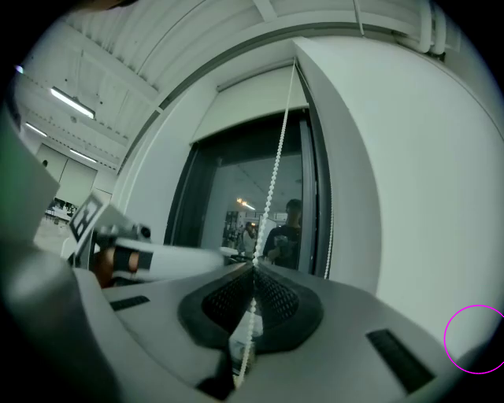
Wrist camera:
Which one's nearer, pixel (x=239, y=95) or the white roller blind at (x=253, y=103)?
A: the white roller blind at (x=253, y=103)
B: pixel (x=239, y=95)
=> A
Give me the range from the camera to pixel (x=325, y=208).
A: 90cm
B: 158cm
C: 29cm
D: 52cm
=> C
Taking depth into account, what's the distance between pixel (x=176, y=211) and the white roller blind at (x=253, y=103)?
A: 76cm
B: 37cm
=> A
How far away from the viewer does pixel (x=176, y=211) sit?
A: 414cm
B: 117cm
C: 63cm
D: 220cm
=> C
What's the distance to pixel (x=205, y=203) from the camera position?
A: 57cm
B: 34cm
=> A
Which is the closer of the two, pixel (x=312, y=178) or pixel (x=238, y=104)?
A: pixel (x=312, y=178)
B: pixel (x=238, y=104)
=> A
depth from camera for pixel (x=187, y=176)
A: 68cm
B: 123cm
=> A
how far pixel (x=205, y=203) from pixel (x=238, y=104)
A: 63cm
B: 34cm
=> A
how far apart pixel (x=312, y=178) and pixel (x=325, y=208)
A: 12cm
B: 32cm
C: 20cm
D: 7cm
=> A
